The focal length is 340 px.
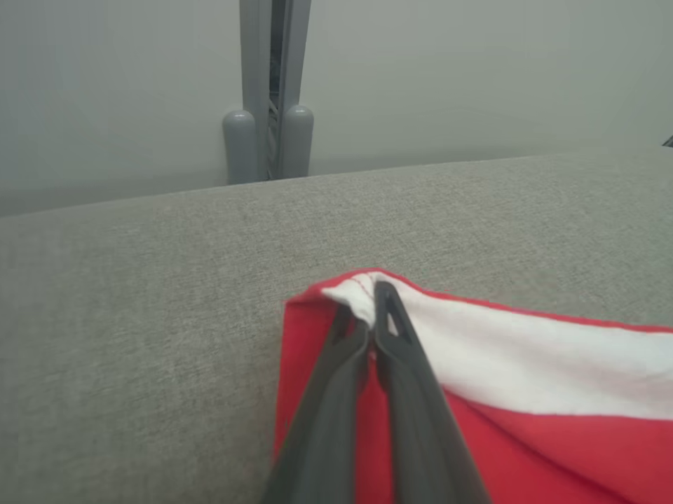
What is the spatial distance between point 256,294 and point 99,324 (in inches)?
2.26

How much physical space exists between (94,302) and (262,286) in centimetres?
6.3

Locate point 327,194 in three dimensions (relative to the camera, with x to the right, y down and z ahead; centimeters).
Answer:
(-0.4, -3.4, 20.6)

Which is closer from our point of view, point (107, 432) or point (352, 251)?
point (107, 432)

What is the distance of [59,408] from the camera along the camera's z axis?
114mm

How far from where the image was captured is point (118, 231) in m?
0.17

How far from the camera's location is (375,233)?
189 millimetres

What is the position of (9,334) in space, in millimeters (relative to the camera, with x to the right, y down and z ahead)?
(-115, 29, 127)

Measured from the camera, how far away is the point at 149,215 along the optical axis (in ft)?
0.57

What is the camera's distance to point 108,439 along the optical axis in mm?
110

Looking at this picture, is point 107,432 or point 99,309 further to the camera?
point 99,309

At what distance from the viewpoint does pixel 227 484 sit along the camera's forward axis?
106mm

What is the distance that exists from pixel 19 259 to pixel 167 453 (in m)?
0.10

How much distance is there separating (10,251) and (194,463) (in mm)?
119

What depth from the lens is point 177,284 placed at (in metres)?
0.15

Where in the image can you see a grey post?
(261, 92)

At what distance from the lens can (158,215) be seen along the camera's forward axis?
0.578 ft

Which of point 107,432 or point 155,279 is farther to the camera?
point 155,279
